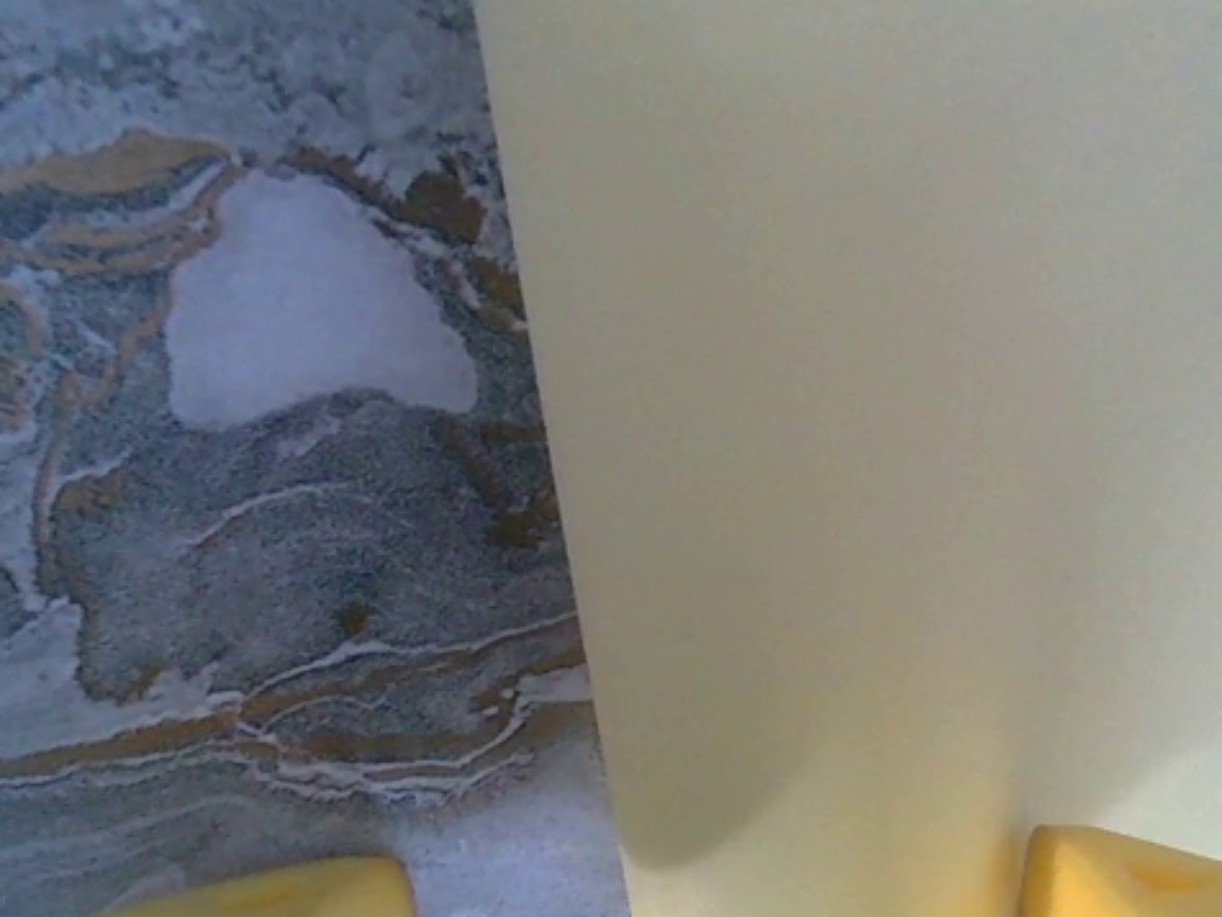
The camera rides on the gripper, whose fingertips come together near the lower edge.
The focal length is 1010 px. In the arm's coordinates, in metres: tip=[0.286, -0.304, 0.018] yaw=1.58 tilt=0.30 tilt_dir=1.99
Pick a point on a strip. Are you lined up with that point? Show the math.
Strip: pixel (981, 404)
Spot straight below the gripper: (693, 873)
Error right in the image ~ 0.024 m
Error up in the image ~ 0.044 m
Image right, in the arm's axes = (cos(yaw), sin(yaw)) = (cos(1.58), sin(1.58)) = (-0.009, 1.000)
Image up, in the arm's axes = (-sin(yaw), cos(yaw)) = (-1.000, -0.009)
Move = error right * image right + error up * image up = 0.024 * (-0.009, 1.000) + 0.044 * (-1.000, -0.009) = (-0.044, 0.024) m
Target = tip + move = (0.286, -0.304) + (-0.044, 0.024) = (0.242, -0.280) m
Length of the move = sqrt((-0.044)**2 + 0.024**2) = 0.050 m
Lined up (within 0.02 m)? 0.050 >= 0.02, so no
